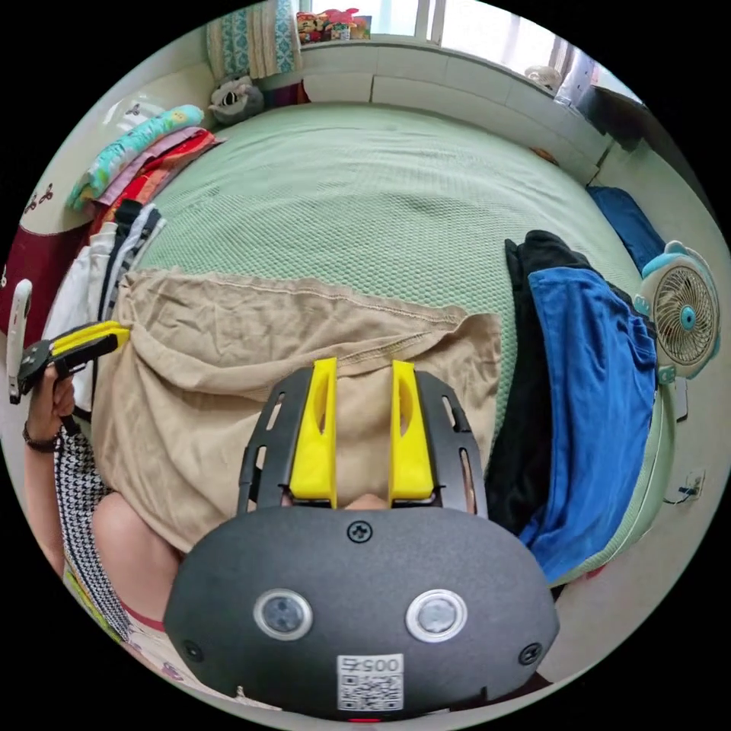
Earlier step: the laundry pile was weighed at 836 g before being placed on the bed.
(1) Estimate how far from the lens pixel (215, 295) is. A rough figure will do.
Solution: Looks like 21 cm.
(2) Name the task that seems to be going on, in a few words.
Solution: Folding or sorting clothes
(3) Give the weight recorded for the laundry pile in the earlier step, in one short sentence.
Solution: The laundry pile weighed 836 g.
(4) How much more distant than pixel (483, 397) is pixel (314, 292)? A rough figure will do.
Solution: Something like 3 cm.
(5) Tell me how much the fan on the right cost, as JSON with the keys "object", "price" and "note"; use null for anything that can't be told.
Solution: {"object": "fan", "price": null, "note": "The price can't be told from the photo."}
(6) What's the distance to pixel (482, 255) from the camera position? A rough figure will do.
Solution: About 24 cm.
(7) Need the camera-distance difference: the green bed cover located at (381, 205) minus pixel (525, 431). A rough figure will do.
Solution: Close to 11 cm.
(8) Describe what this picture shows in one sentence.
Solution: A fisheye view shows a black gripper with yellow fingers in front of a beige cloth item on a green-covered bed, with other clothes and fabrics around it, a small fan on the right and a person holding another gripper on the left.
